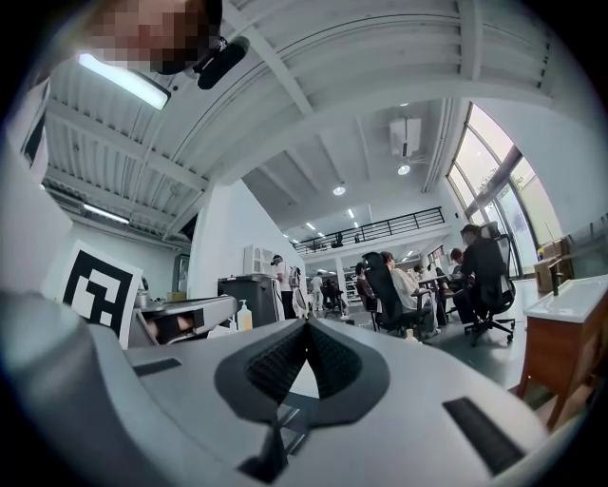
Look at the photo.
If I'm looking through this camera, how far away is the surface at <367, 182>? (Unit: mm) 6551 millimetres, roughly.
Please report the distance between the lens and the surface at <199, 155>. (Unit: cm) The surface at <199, 155> sits about 149 centimetres away.
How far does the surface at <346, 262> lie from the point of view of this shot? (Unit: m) I'd say 6.89 metres.
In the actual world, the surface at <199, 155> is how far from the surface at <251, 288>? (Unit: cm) Just about 192 centimetres.
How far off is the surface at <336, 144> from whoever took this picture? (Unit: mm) Roughly 4826 millimetres.
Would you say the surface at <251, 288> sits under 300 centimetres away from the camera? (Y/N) Y
